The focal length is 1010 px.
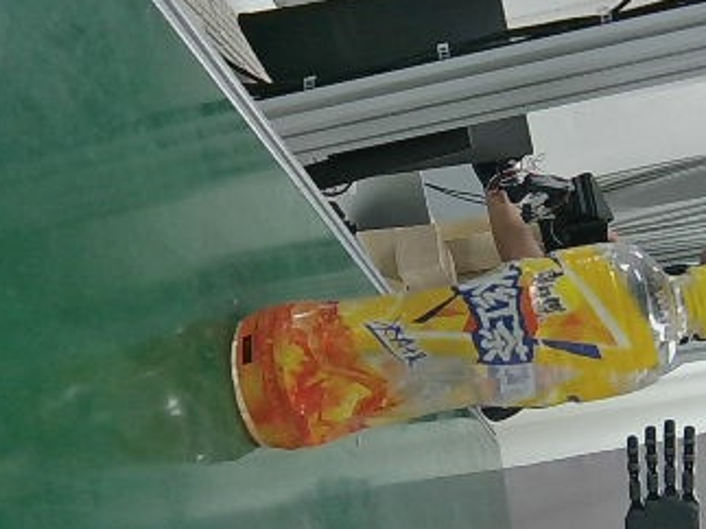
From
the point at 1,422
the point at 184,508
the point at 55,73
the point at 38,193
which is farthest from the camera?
the point at 184,508

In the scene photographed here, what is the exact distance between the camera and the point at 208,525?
38.7 centimetres

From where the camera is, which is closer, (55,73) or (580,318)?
(55,73)

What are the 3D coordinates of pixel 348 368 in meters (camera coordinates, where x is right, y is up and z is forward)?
(-0.002, -0.044, 0.429)

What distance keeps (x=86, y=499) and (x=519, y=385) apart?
0.636ft

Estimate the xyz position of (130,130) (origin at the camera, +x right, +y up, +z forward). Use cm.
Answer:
(-8.3, 5.0, 38.4)

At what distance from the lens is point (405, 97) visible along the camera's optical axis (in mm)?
806

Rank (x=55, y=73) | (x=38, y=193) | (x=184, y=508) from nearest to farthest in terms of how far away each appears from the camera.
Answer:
(x=38, y=193) → (x=55, y=73) → (x=184, y=508)

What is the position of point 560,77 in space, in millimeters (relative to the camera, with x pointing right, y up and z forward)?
(163, 147, 791)

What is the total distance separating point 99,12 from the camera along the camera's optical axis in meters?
0.375

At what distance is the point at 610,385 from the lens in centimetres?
42.0

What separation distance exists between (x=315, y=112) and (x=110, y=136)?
0.461 m

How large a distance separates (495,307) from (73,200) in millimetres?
180

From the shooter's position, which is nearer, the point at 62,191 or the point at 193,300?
the point at 62,191

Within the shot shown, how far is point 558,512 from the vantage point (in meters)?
1.791

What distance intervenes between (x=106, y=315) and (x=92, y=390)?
0.029 m

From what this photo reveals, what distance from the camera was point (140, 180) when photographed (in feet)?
1.270

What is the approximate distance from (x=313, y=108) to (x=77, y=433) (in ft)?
1.796

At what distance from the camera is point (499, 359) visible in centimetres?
41.7

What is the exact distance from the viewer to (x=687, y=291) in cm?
42.4

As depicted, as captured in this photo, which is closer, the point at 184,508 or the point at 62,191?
the point at 62,191

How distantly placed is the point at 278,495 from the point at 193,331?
0.359 feet

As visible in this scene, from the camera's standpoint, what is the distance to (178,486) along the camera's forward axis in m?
0.364
